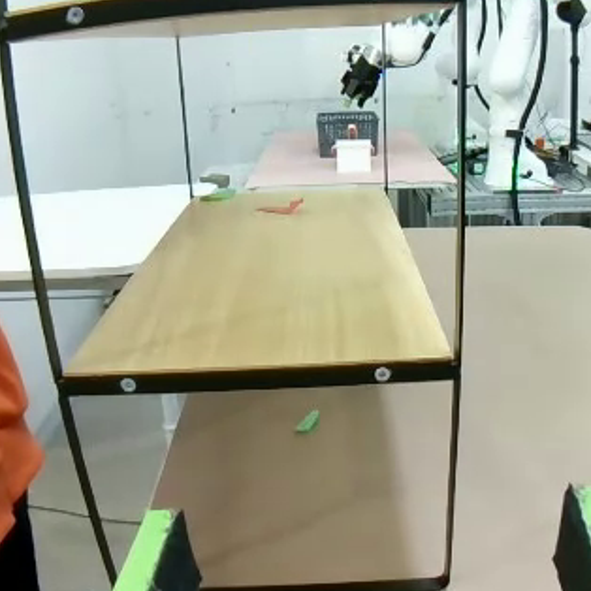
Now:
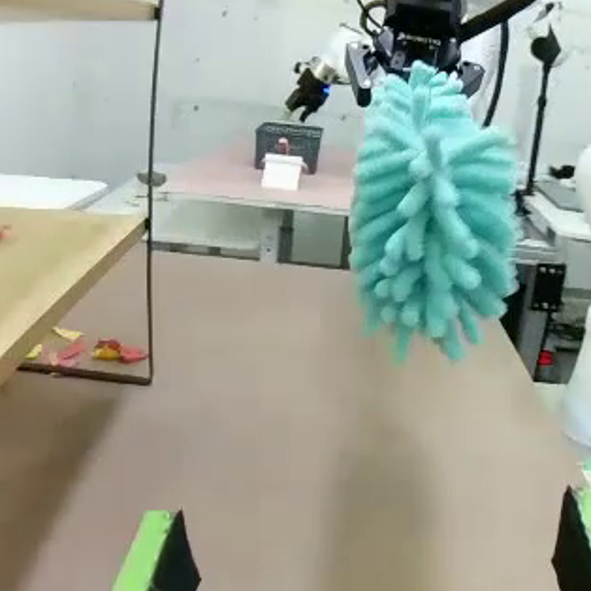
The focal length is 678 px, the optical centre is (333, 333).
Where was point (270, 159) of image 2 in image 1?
[340, 145]
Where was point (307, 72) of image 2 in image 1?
[362, 60]
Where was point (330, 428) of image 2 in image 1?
[545, 339]
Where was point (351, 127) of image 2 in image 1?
[393, 107]
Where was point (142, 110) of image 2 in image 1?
[181, 119]
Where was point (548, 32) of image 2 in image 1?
out of view
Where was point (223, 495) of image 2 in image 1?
[500, 393]
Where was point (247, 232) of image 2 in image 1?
hidden
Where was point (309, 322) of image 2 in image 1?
[478, 269]
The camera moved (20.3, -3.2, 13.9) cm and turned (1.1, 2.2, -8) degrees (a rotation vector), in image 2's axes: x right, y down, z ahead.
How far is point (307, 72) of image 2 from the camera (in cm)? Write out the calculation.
Match in image 1: (362, 60)
Lens distortion: too large to triangulate
Depth by eye ~ 192.0 cm
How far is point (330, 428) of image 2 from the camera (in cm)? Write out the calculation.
Match in image 1: (545, 339)
Lens distortion: too large to triangulate
Depth by eye ~ 58.8 cm
